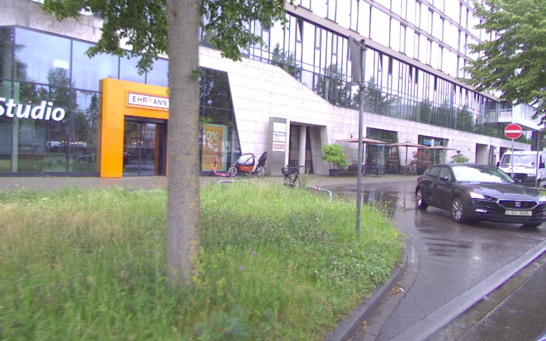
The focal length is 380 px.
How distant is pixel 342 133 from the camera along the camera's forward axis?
28472 millimetres

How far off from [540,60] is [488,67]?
4.39 m

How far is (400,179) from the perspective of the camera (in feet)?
86.7

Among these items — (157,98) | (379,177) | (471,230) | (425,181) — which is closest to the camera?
(471,230)

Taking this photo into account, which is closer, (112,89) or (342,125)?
(112,89)

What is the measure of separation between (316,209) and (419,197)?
6032 mm

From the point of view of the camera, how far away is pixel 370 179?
24344mm

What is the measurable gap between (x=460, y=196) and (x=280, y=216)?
4912 mm

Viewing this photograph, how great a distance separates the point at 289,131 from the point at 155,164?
922cm

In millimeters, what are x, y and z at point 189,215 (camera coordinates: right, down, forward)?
(-1399, 732, 6258)

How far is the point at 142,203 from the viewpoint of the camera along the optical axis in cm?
729

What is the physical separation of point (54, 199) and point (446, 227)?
8.23 m

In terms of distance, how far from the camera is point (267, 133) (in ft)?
74.4

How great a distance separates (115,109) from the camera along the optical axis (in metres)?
15.3

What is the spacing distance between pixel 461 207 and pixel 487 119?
190 feet

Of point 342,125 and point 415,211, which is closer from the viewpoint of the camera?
point 415,211

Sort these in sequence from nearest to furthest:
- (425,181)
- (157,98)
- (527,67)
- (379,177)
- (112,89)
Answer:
(425,181)
(112,89)
(157,98)
(527,67)
(379,177)

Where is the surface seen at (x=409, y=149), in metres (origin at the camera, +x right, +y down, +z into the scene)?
(12.62, -1.93, 36.71)

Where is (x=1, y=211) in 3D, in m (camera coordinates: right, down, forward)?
(-4.10, 0.60, 5.36)

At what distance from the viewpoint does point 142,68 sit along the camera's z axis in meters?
6.75

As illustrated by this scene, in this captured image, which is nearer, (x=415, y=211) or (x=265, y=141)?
(x=415, y=211)

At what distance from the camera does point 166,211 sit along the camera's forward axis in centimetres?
695

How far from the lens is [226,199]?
8916 mm
